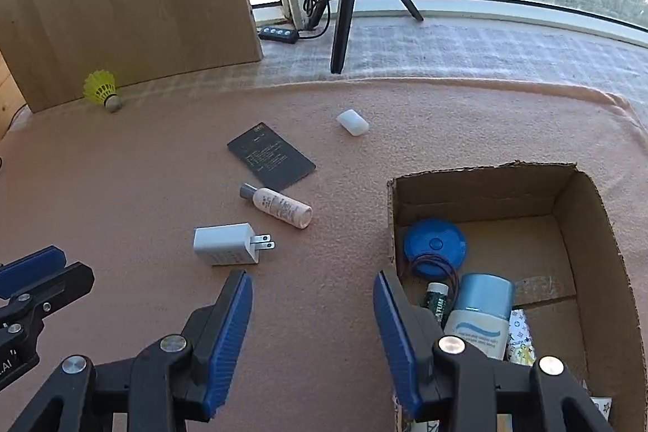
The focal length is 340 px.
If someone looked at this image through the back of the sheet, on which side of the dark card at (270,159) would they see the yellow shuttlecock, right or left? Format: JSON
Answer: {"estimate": "right"}
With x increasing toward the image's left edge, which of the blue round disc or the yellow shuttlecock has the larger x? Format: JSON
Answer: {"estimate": "the yellow shuttlecock"}
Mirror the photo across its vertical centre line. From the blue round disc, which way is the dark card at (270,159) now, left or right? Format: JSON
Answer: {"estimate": "right"}
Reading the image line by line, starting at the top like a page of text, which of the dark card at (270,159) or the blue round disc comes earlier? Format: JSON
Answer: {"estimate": "the dark card"}
